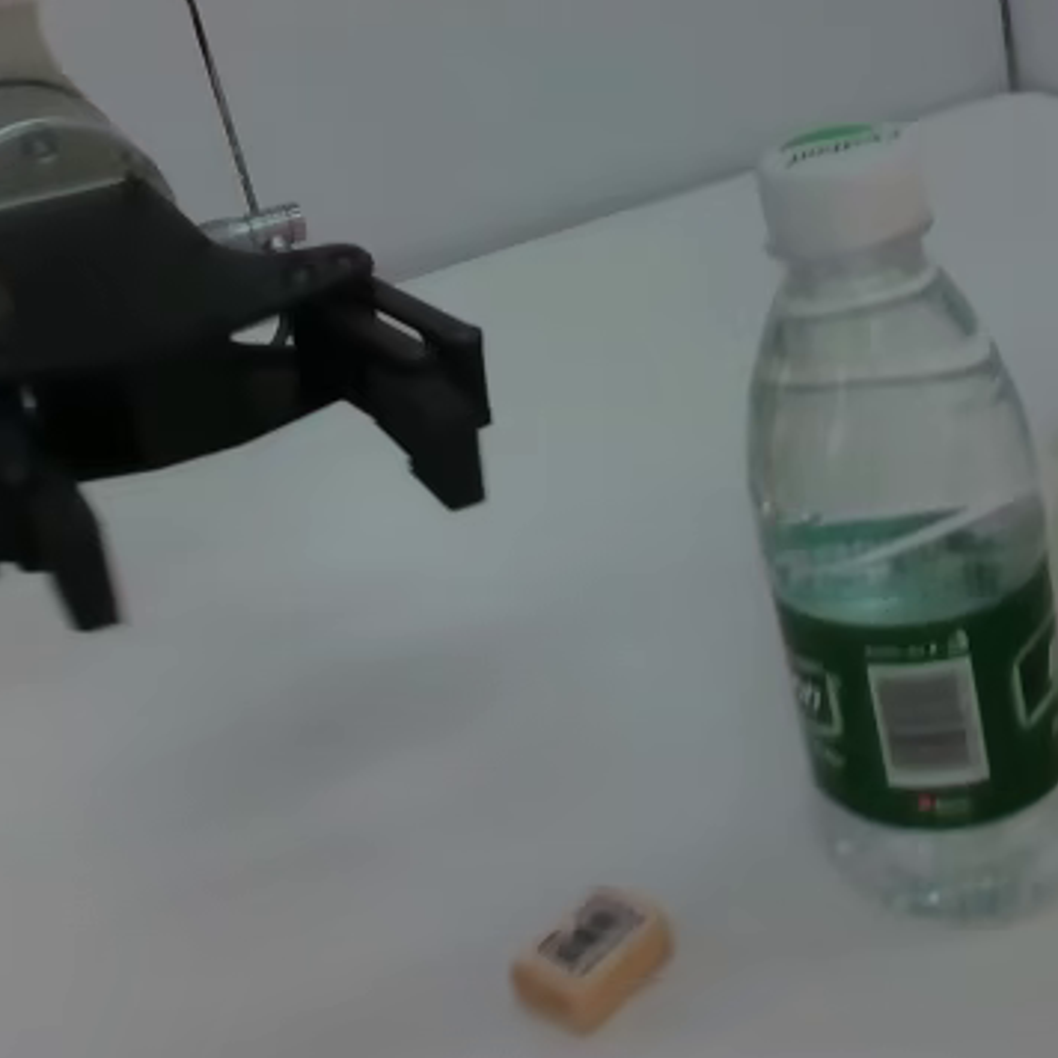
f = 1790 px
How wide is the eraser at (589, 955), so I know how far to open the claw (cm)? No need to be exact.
About 2 centimetres.
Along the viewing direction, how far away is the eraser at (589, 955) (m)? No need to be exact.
Around 0.41 metres.
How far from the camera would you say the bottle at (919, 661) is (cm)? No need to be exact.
38 centimetres from the camera.
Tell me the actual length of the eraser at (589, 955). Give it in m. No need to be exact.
It comes to about 0.04 metres.
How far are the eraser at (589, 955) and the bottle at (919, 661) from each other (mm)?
The distance is about 101 millimetres.
